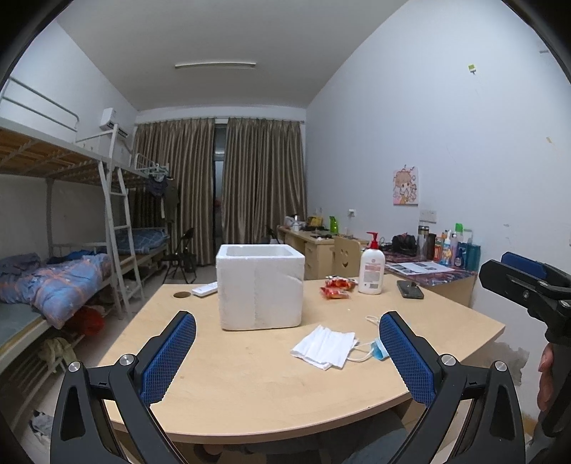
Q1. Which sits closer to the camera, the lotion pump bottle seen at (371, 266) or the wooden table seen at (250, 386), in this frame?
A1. wooden table

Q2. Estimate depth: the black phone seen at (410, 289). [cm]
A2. 65.7

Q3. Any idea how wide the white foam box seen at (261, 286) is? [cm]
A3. 17.5

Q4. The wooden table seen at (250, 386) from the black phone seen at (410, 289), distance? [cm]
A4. 61.3

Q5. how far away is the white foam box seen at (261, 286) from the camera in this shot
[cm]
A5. 43.0

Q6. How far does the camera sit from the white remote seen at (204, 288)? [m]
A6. 0.635

